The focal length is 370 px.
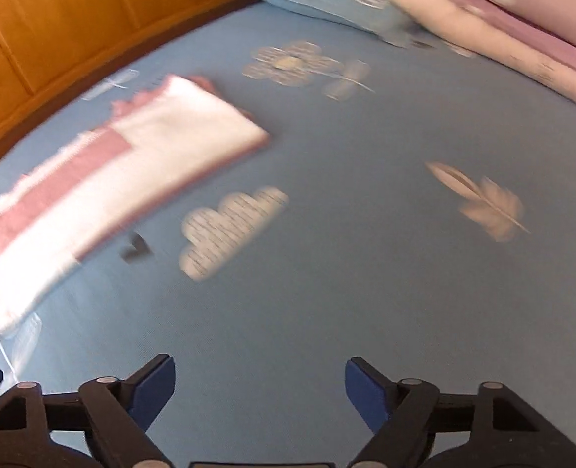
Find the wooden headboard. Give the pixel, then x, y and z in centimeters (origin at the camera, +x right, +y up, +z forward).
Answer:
(1, 35), at (-52.1, 40.2, 47.0)

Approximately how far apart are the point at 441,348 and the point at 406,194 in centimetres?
16.8

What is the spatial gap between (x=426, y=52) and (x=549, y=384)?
0.561m

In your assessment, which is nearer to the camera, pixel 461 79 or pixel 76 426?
pixel 76 426

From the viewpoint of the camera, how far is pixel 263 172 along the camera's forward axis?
420 mm

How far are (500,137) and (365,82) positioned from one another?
0.213 meters

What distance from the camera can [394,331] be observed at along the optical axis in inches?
11.50

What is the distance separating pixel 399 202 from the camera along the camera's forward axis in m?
0.373

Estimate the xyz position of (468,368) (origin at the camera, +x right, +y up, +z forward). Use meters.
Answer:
(0.149, -0.105, 0.263)

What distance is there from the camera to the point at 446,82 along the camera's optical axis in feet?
1.677

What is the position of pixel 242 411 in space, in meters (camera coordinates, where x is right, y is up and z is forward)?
(-0.035, -0.137, 0.265)

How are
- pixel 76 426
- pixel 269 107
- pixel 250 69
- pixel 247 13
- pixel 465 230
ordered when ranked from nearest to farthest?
pixel 76 426 → pixel 465 230 → pixel 269 107 → pixel 250 69 → pixel 247 13

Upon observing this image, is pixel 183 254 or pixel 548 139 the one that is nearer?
pixel 183 254

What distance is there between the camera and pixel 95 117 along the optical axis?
563 millimetres

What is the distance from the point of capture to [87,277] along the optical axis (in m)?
0.359

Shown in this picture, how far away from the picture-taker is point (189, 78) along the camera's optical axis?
23.15 inches

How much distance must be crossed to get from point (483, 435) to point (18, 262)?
1.597 feet

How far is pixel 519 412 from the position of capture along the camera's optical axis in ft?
0.230
